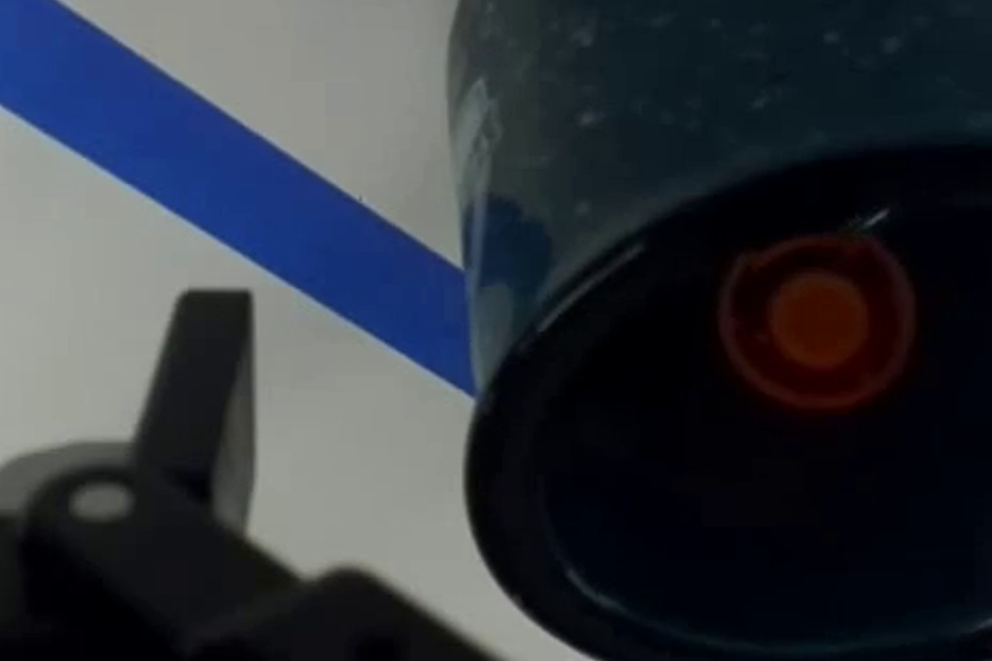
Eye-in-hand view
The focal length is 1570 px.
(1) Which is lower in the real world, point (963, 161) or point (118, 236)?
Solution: point (118, 236)
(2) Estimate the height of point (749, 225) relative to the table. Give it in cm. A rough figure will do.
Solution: about 9 cm
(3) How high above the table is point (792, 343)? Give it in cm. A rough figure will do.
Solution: about 11 cm
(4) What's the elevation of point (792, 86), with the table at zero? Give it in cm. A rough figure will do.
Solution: about 8 cm
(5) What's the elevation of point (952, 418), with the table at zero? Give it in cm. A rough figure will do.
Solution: about 7 cm
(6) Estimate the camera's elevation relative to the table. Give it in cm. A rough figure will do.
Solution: about 22 cm
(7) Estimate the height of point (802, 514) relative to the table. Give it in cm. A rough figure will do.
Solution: about 8 cm
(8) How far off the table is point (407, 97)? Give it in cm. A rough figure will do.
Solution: about 0 cm
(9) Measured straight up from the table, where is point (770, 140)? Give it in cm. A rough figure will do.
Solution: about 9 cm
